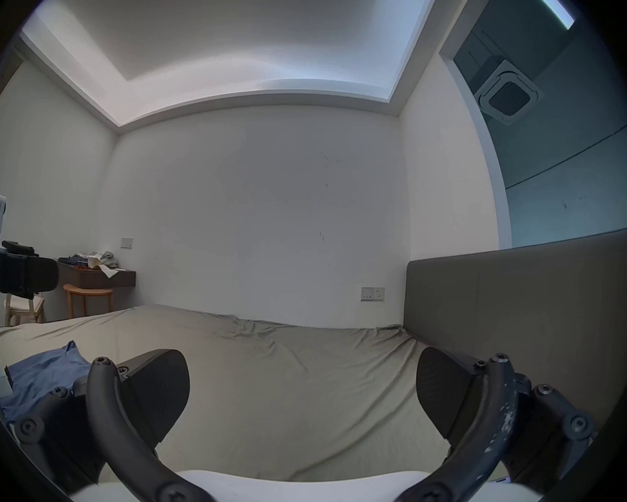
Pixel <340, 285> appears at a camera distance of 141 cm.
The camera is separated from pixel <412, 240> by 141 cm.
Pixel <166, 232> appears at a camera distance of 142 cm.
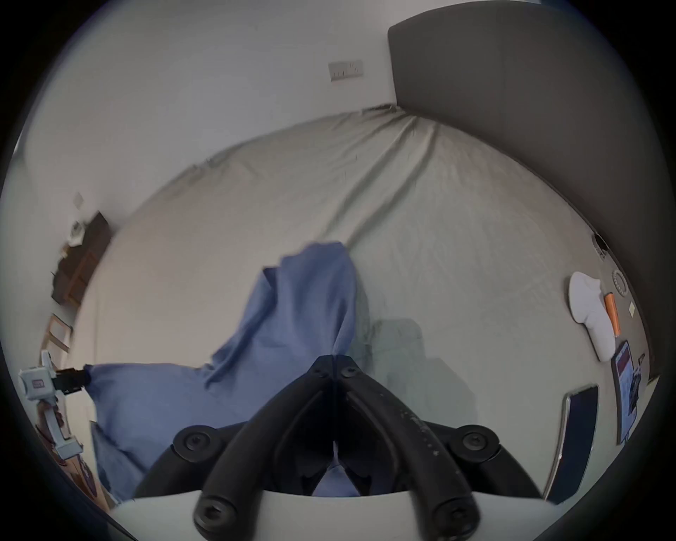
Pixel <284, 100> appears at a camera distance of 75 cm.
The camera is separated from pixel <232, 311> by 24 cm.
Pixel <371, 279> appears at a camera distance of 23 cm.
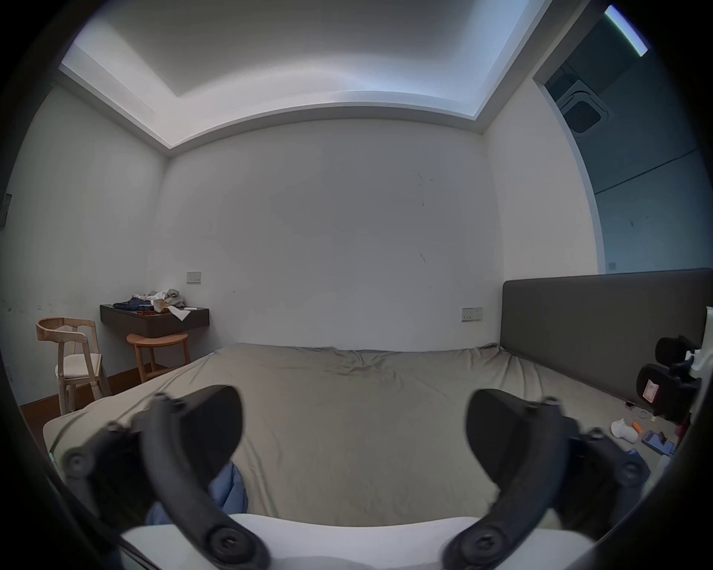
Pixel <319, 435> appears at a camera distance of 51 cm.
The camera is separated from pixel <448, 351> by 133 cm.
Pixel <497, 299> appears at a camera distance of 136 cm.
